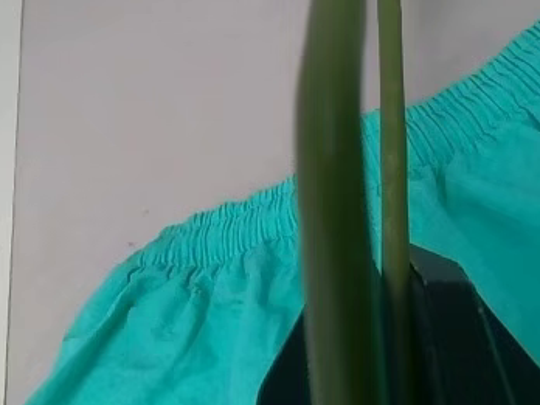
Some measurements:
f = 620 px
From the look of it, the spot at pixel 8,101 is 41.0 cm from the camera.
Relative to the camera, the spot at pixel 81,318 sits at a depth of 22.9 cm.
The z-distance from the camera to the spot at pixel 171,123 is 31.5 cm.
